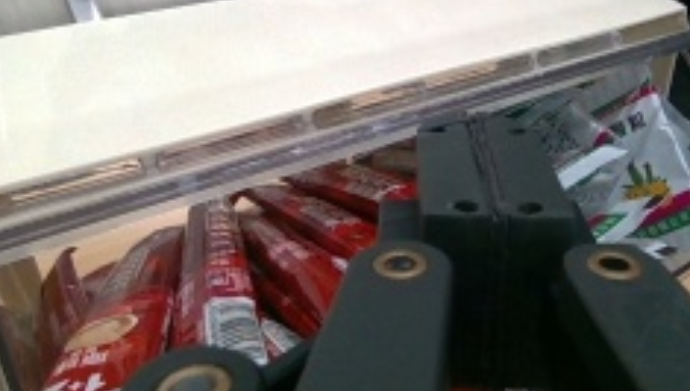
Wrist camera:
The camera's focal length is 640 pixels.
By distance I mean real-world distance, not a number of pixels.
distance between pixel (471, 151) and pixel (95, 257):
16.9 cm.
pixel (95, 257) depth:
23.8 cm.
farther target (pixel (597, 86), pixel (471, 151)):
Pixel (597, 86).
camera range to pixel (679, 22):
25.4 cm.
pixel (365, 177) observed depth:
22.6 cm.
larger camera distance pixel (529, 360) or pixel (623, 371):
Pixel (529, 360).
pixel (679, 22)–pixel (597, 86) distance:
4.8 cm.
